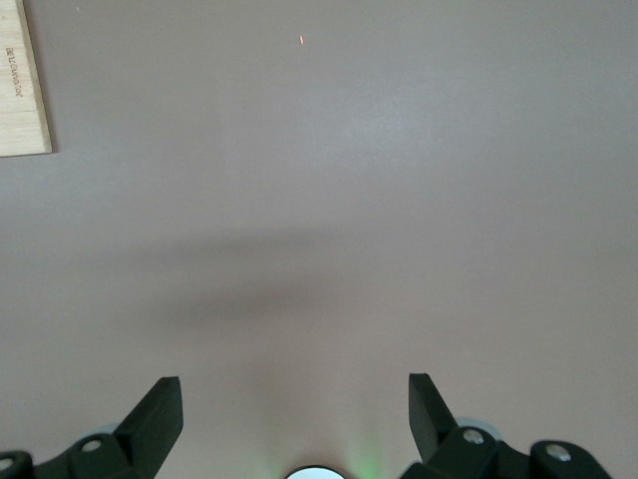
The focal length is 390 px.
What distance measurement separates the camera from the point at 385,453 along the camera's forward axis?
2.305 feet

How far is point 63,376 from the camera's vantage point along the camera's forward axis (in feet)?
2.25

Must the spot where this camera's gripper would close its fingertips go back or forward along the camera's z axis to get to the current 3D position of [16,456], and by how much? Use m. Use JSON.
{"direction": "back", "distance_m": 0.065}

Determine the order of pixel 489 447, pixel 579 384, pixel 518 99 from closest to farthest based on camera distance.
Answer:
pixel 489 447, pixel 518 99, pixel 579 384

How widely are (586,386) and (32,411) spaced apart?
997mm

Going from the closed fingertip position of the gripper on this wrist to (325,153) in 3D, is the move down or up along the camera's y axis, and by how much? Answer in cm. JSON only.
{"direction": "up", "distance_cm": 19.8}

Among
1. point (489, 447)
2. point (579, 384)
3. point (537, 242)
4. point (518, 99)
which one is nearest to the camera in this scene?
point (489, 447)

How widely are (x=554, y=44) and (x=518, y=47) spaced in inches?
2.09

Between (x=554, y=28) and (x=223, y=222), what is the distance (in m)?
0.58

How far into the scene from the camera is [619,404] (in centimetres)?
67.5

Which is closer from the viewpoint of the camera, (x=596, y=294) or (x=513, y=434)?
(x=596, y=294)

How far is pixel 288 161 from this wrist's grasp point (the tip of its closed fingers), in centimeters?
48.8

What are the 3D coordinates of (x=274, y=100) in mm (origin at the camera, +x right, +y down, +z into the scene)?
(-73, -218, 596)

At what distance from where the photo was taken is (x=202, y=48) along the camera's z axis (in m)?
0.58

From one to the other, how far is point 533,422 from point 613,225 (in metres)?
0.37

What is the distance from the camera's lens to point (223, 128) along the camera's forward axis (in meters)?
0.60

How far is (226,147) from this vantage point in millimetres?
610

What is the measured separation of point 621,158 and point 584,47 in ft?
0.59

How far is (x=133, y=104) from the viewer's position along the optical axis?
0.60 metres

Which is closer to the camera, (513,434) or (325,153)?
(325,153)

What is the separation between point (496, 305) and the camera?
64.8 cm

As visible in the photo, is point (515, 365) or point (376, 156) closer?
point (376, 156)

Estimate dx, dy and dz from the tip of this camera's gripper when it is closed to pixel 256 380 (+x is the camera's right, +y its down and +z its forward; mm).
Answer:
(-104, 187, 517)

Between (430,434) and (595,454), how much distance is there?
806 mm

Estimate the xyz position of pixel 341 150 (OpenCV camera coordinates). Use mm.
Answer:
(31, -143, 608)

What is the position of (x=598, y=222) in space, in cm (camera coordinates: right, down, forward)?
(44.9, -3.1, 61.9)

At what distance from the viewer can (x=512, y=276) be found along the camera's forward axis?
2.096 ft
